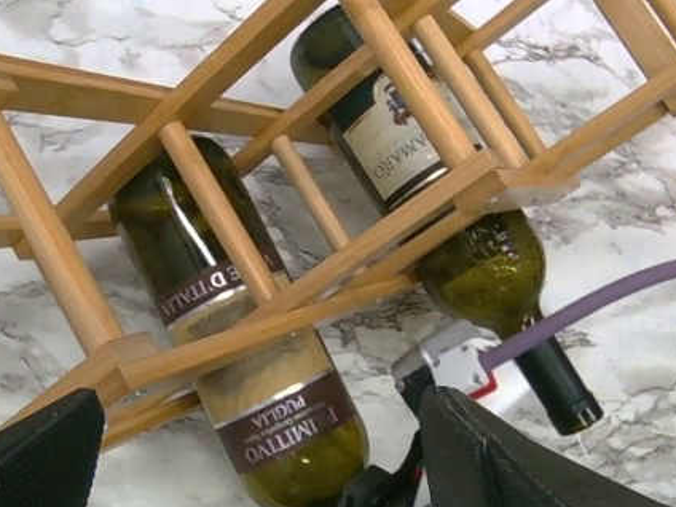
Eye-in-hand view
**Would the bottle at pixel (482, 273) be cut away before the middle if you cropped the photo bit by bit from its left side? Answer in JSON.**
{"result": "no"}

**Where, right or left, would the wine rack at pixel (538, 163) be in a top-bottom flipped copy of the picture? Answer in JSON.**
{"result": "right"}

